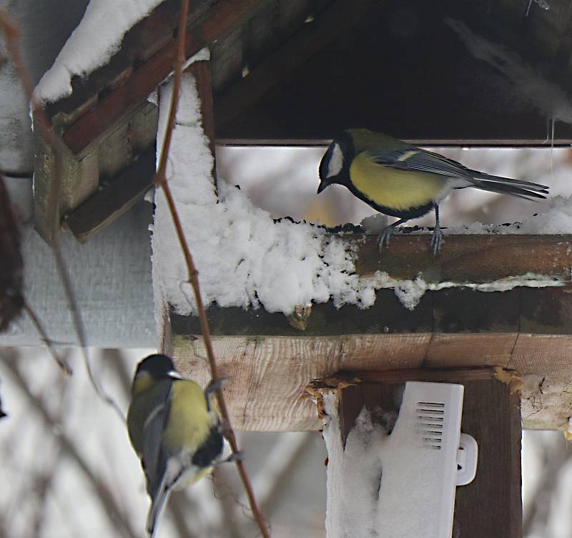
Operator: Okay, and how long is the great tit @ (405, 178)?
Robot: About 13.2 cm.
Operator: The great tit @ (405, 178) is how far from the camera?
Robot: About 66.0 cm.
